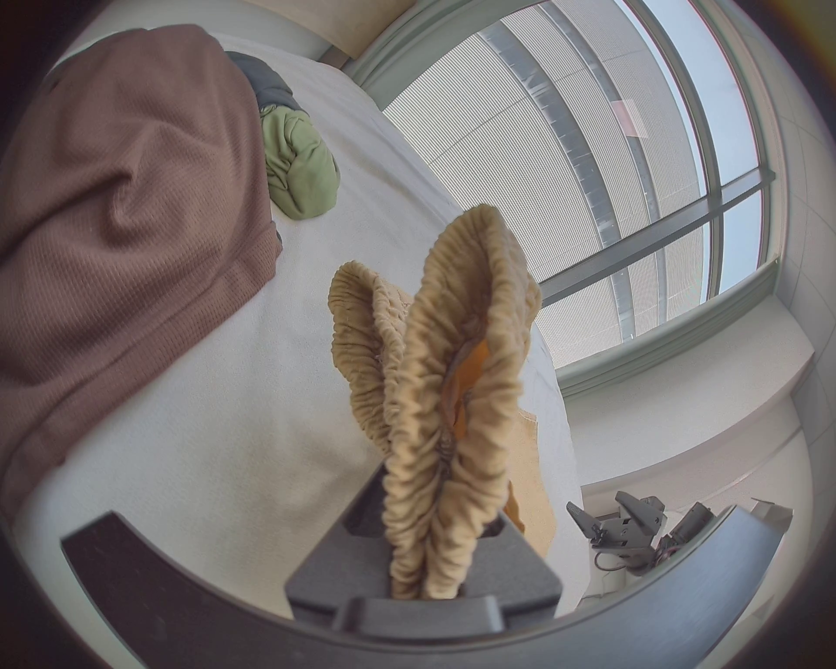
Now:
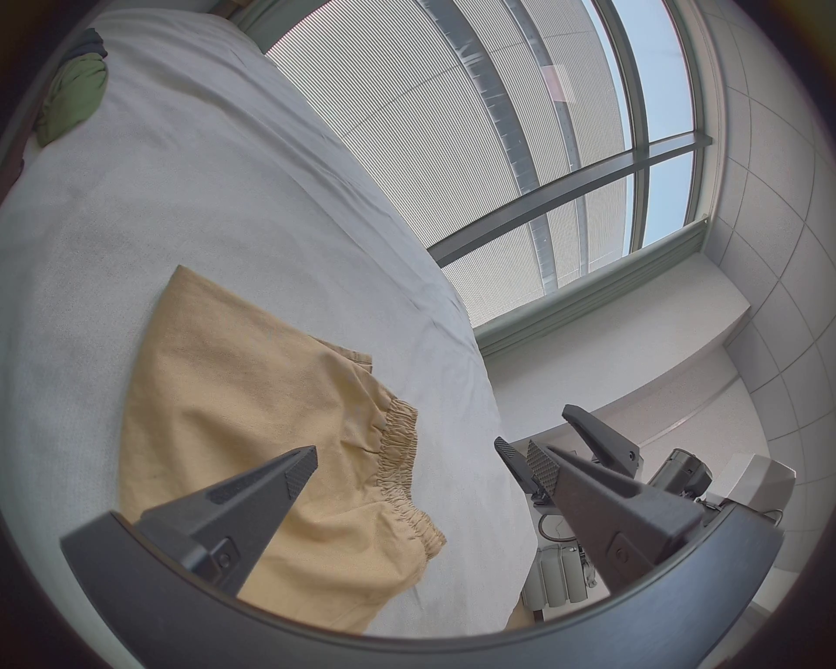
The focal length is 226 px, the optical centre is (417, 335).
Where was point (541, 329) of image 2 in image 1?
[619, 375]
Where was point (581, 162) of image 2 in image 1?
[659, 212]
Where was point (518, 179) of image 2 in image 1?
[603, 232]
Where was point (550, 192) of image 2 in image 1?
[633, 243]
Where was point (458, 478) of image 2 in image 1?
[556, 501]
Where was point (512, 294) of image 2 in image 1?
[593, 340]
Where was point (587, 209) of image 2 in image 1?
[666, 255]
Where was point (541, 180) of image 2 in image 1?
[623, 232]
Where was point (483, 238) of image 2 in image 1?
[570, 288]
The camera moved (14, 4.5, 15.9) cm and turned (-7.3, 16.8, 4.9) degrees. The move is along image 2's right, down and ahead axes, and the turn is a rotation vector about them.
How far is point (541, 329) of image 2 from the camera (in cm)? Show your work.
Match in image 1: (619, 375)
Lens distortion: too large to triangulate
Depth by eye ≈ 173.7 cm
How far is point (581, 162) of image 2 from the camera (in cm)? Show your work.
Match in image 1: (659, 212)
Lens distortion: too large to triangulate
Depth by eye ≈ 96.8 cm
